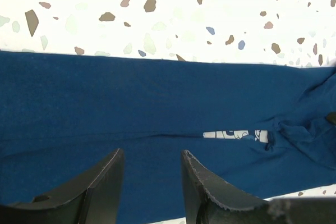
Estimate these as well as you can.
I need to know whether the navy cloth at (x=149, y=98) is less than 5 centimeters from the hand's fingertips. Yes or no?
no
